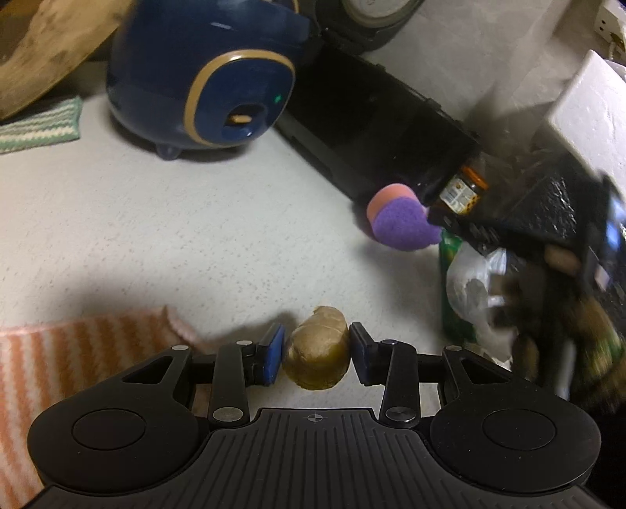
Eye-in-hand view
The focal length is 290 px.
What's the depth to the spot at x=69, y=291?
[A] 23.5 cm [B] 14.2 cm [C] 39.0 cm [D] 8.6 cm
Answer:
[B] 14.2 cm
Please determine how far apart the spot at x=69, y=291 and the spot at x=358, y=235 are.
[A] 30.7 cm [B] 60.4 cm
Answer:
[A] 30.7 cm
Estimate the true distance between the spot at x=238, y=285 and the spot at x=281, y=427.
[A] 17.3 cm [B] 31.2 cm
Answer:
[A] 17.3 cm
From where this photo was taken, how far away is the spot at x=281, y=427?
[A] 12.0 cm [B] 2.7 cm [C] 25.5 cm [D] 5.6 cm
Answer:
[D] 5.6 cm
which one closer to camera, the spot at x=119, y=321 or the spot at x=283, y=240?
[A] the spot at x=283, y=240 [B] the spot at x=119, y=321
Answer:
[B] the spot at x=119, y=321
